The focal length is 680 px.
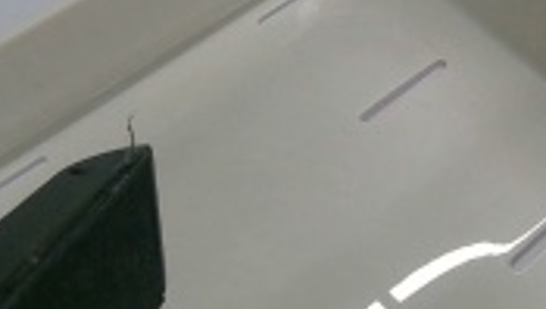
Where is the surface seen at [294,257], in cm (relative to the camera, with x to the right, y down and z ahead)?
(0.7, 2.8, 18.9)

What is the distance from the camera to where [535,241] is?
17.8cm

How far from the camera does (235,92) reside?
22.2cm

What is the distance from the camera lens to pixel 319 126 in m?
0.21

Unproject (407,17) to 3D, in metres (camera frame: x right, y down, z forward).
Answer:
(0.046, -0.047, 0.226)

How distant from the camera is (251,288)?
0.614 feet

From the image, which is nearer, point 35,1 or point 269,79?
point 269,79

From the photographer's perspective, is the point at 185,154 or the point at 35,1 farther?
the point at 35,1

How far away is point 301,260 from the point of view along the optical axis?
0.619ft

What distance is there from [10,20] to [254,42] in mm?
92

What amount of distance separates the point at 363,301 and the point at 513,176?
57 millimetres

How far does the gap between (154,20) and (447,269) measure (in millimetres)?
121

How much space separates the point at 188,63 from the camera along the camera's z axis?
23.1 cm

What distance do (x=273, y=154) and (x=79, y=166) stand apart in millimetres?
117

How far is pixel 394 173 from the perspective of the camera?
19.7 cm

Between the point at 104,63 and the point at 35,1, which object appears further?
the point at 35,1

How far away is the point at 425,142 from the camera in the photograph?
20.0 cm

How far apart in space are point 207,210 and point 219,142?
0.02m

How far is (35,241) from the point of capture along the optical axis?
75 millimetres

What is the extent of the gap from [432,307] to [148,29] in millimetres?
124

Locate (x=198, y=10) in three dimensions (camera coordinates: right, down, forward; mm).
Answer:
(-24, -48, 230)
